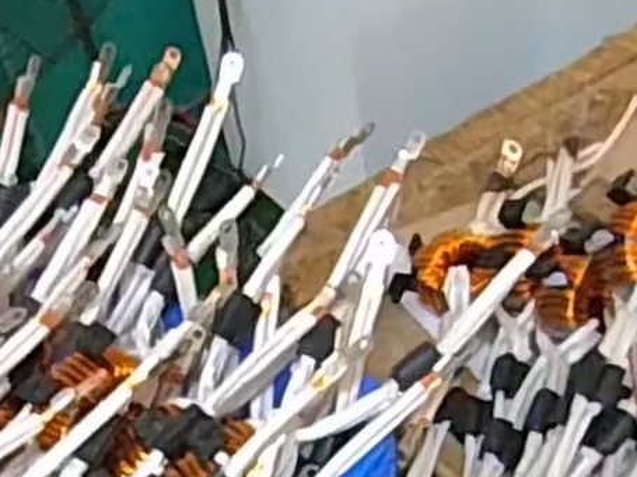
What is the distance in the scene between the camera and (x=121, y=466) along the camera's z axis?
0.623 meters

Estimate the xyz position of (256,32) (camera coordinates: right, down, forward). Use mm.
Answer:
(-100, -339, 1751)

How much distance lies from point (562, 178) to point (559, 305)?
149 mm

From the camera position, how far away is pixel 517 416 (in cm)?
70.7

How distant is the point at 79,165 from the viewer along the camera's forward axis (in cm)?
77.3

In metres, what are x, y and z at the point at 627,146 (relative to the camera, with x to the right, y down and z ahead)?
(0.285, -0.085, 0.944)

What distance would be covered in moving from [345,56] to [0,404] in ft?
3.484

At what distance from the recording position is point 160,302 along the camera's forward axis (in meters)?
0.714

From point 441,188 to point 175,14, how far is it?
1.257 metres

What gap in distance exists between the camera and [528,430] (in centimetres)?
67.8

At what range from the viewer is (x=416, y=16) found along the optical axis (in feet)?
5.138

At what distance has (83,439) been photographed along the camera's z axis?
599 millimetres

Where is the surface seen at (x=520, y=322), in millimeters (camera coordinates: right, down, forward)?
(150, 63, 761)

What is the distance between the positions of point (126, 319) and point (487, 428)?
0.263 m

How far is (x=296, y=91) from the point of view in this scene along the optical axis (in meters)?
1.745

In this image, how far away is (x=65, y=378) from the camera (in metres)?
0.644
